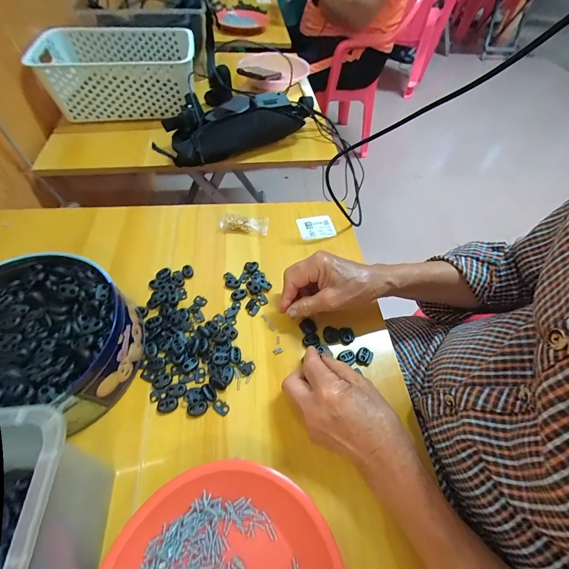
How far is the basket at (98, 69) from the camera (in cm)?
66.2
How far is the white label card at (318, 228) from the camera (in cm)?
48.4
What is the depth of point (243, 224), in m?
0.457
